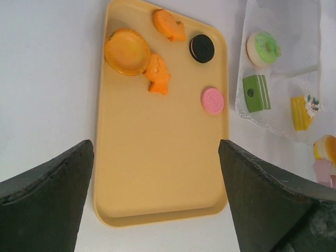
which way to nudge the arm for the green donut at pixel (x=264, y=45), left or right Right.
The pink round at pixel (x=212, y=100), left or right of the fingertips, and how much, in metres? 0.092 m to the right.
Ignoring left-right and up-down, how far ahead of the fingers along the gripper's axis is the pink round at pixel (x=212, y=100), in metres? Approx. 0.198 m.
Is the green block at pixel (x=257, y=92) positioned to the left or right of the gripper in this frame? Right.
How far are the fingers' ends from the black round at pixel (x=201, y=48), in metres? Approx. 0.294 m.
How far forward along the gripper's pointing direction does the green block at pixel (x=257, y=92) sit relative to the gripper's fingertips, in metres? Approx. 0.229 m.
Still short of the tan tray at pixel (x=161, y=172) after the jaws advance 0.04 m straight ahead? (yes/no) Yes.
